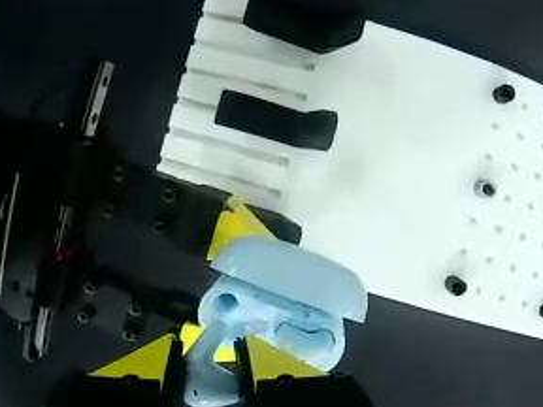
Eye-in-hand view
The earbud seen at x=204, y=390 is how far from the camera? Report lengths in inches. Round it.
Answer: Roughly 4 inches.
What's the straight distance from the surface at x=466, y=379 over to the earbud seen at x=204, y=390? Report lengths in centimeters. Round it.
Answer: approx 21 centimeters
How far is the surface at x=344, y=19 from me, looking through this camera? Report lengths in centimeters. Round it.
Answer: The camera is 19 centimeters from the surface at x=344, y=19.
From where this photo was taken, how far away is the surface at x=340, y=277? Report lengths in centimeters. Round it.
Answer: The surface at x=340, y=277 sits about 11 centimeters away.
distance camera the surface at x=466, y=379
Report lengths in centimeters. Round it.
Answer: It's about 23 centimeters away.
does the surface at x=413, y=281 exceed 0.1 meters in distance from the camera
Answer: yes
